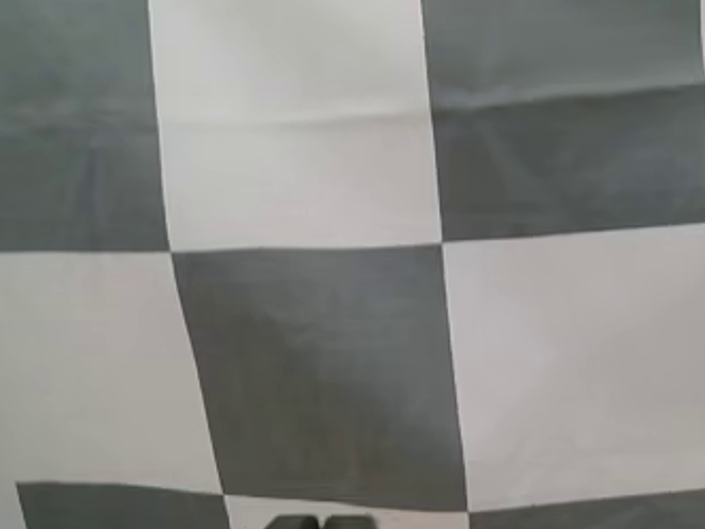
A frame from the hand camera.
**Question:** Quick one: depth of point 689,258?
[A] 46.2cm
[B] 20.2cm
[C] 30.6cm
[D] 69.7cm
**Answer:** A

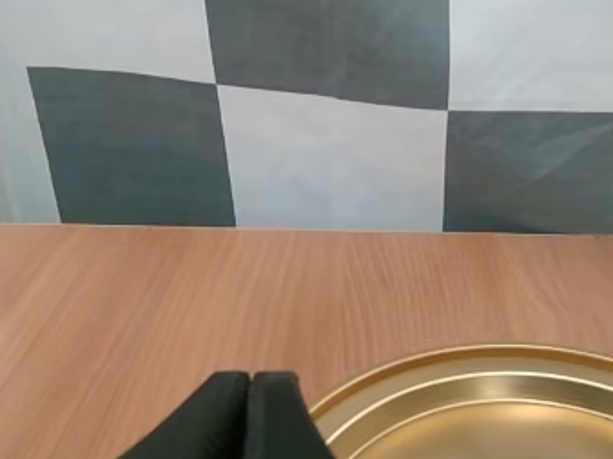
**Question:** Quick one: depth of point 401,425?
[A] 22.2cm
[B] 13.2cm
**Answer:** A

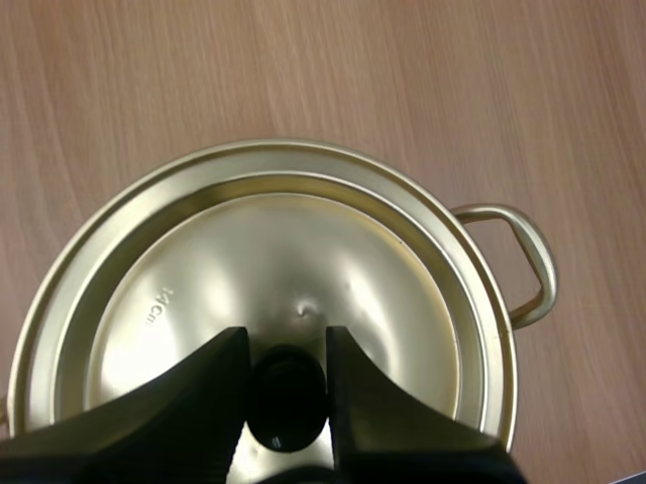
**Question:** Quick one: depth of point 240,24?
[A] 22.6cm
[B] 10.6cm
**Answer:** A

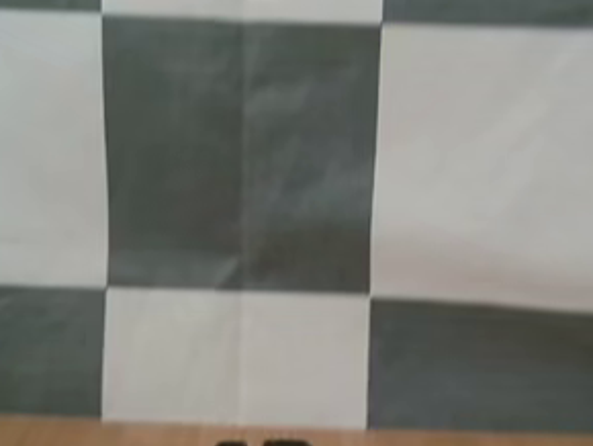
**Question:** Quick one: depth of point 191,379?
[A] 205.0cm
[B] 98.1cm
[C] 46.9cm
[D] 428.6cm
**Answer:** C

